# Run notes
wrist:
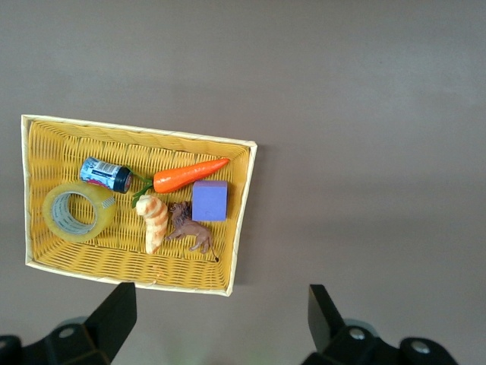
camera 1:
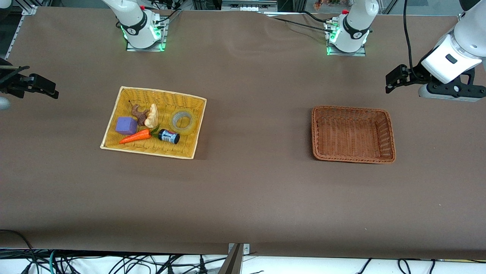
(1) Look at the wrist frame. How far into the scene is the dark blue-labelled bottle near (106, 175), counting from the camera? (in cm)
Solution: About 51.7 centimeters
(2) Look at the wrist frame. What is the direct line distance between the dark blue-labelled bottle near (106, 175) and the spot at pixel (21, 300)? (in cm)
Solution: About 36.3 centimeters
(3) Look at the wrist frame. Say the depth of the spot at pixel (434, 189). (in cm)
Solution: About 58.3 centimeters
